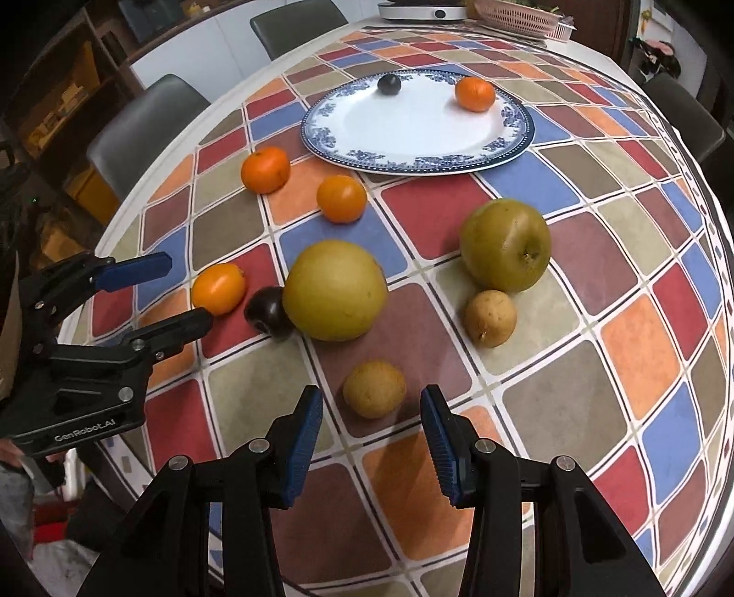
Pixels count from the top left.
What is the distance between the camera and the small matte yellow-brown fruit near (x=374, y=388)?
It's about 115 millimeters away.

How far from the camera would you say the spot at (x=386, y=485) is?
Roughly 120 millimeters from the viewpoint.

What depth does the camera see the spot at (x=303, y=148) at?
Looks like 222 millimeters.

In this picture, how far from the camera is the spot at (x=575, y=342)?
Close to 128 millimeters.

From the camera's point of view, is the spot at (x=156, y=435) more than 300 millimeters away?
No.

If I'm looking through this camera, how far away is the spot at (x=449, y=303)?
About 148 millimeters from the camera.

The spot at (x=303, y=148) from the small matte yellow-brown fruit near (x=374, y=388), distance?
Approximately 222 millimeters.

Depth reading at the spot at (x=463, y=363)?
The camera is 136 millimeters from the spot at (x=463, y=363).

